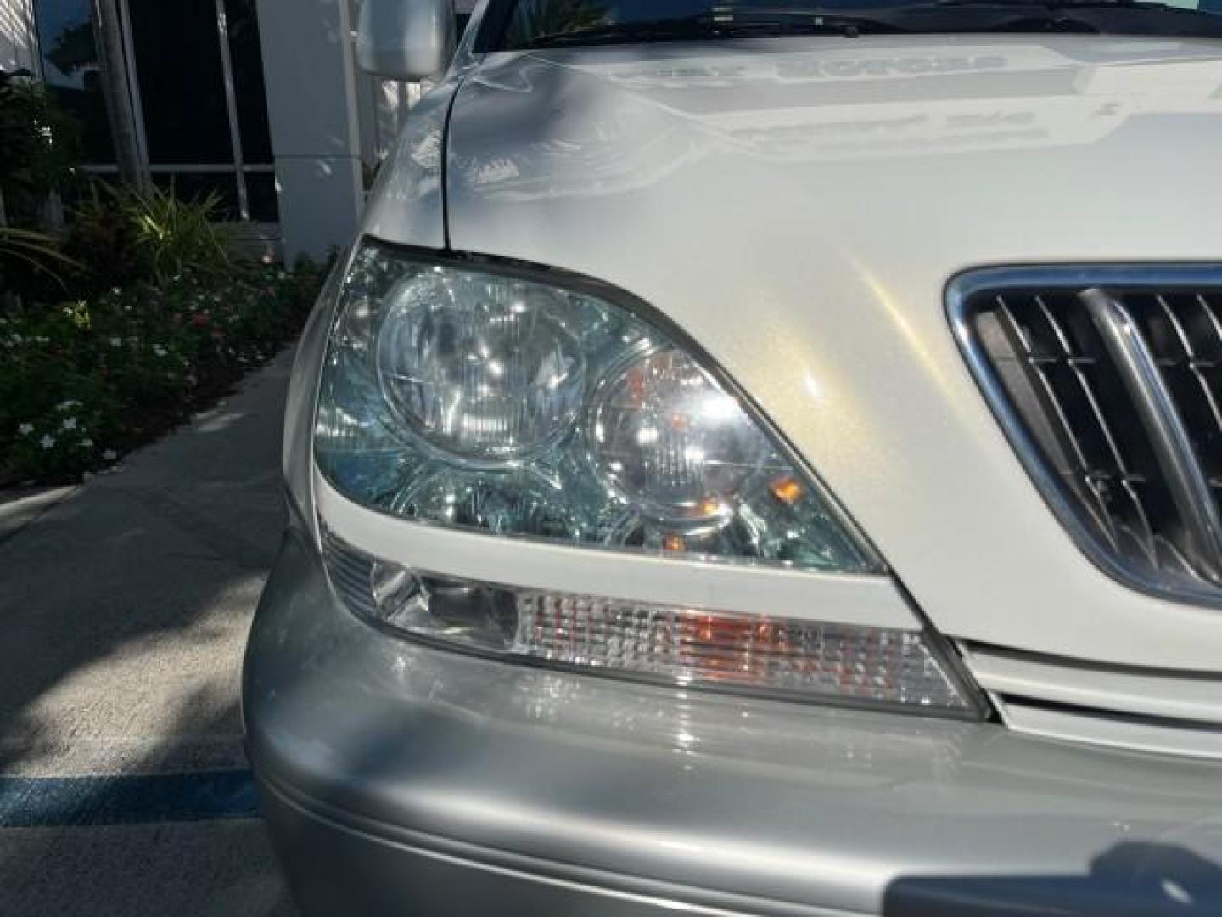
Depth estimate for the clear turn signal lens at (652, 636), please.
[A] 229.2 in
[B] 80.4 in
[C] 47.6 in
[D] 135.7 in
C
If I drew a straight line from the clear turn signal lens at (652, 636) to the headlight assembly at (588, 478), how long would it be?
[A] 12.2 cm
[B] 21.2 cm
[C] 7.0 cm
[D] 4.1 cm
A
